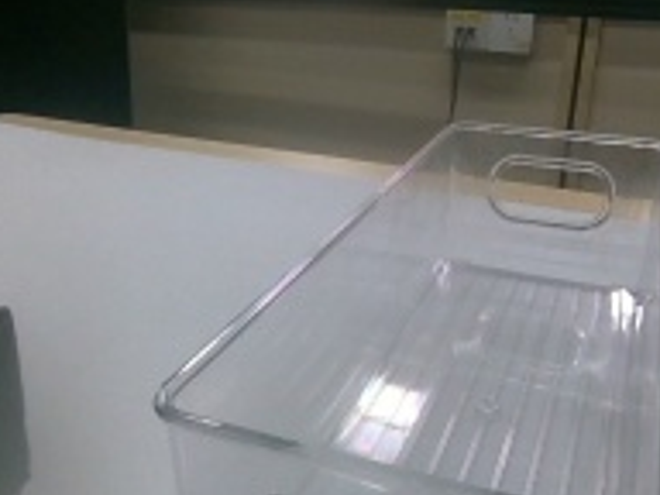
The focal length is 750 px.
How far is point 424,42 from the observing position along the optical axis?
157.2cm

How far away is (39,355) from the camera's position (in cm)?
30.6

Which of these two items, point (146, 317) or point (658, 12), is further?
point (658, 12)

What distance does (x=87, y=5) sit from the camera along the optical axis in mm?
1440

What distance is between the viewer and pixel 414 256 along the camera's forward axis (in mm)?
326

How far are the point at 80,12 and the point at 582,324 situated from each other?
1359 millimetres

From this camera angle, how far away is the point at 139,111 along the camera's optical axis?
6.219 feet

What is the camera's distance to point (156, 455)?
0.248 meters

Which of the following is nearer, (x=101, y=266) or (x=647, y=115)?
(x=101, y=266)

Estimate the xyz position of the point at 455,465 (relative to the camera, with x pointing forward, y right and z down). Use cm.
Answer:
(24.5, 4.1, 7.2)

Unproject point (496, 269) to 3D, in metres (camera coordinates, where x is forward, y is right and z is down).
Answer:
(0.381, 0.084, 0.012)

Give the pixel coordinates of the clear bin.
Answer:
(469,369)

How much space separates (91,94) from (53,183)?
3.547ft

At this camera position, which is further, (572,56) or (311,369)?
(572,56)

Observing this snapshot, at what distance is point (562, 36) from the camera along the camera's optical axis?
147.8cm

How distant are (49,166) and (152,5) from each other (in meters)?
1.358

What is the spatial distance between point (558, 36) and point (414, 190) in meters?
1.302

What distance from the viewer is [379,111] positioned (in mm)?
1659
